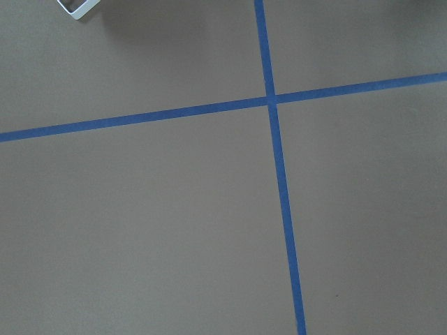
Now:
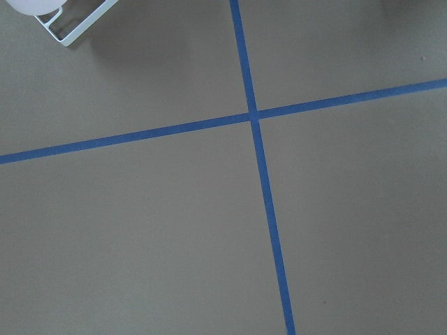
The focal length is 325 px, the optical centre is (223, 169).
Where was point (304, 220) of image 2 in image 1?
[319, 211]
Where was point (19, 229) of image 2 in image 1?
[23, 210]
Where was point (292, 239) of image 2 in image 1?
[306, 230]
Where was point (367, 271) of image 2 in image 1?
[382, 265]
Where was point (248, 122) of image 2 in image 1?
[266, 106]
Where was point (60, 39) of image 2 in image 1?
[70, 11]
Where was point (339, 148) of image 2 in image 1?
[359, 137]
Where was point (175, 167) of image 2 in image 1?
[187, 151]
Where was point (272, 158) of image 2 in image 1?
[289, 145]
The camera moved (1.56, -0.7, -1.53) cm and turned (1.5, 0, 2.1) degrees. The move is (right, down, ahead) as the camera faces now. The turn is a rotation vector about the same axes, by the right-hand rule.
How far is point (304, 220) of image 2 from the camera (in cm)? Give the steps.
Match in image 1: (319, 211)
Lens distortion: small
Without the rotation = (319, 211) rotated by (-1.5, 0, -2.1) degrees = (321, 216)
Disparity in x = 321 - 304 = 17 px
Pixels from centre = 321 - 223 = 98 px
Depth = (focal length × move right - pixels from centre × move ahead) / disparity = (325 × 1.56 - 98 × (-1.53)) / 17 = (507 - (-149.94)) / 17 = 656.94 / 17 = 38.6 cm
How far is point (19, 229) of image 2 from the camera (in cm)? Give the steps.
Match in image 1: (23, 210)
Lens distortion: small
Without the rotation = (23, 210) rotated by (-1.5, 0, -2.1) degrees = (24, 226)
Disparity in x = 24 - 19 = 5 px, too small to triangulate
Depth by eye ≈ 38.1 cm
